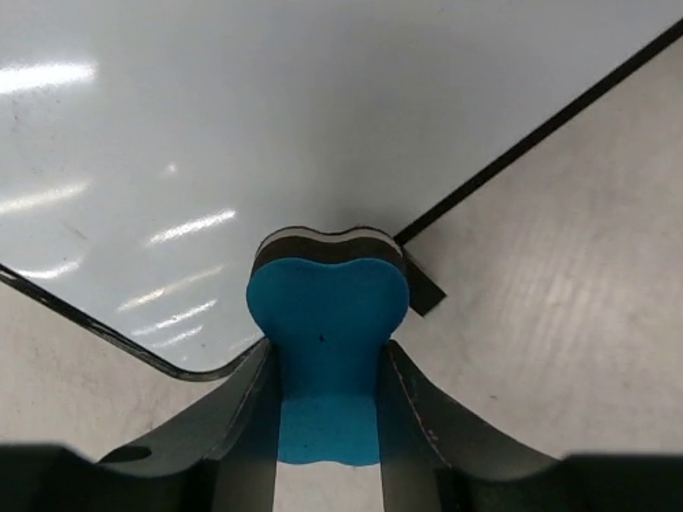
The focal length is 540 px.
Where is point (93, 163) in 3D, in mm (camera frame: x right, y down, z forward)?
(-78, -29, 167)

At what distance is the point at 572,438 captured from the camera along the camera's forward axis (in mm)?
214

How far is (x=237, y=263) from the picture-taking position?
196mm

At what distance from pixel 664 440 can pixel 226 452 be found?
202 millimetres

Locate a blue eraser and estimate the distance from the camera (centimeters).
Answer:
[330, 315], 13.6 centimeters

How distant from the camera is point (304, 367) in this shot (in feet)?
0.472

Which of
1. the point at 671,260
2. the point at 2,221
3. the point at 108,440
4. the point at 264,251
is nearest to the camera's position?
the point at 264,251

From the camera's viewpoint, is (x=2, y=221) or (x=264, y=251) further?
(x=2, y=221)

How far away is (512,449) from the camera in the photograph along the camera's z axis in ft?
0.246

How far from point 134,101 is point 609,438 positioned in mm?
214

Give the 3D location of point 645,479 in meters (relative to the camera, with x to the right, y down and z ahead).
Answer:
(0.019, 0.014, 0.032)

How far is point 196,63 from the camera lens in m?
0.158

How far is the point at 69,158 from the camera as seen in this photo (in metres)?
0.165

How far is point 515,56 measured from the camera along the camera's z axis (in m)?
0.176

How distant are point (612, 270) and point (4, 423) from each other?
1.020 ft

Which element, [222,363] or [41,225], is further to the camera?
[222,363]

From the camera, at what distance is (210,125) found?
16.8cm

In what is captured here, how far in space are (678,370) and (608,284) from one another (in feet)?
0.140
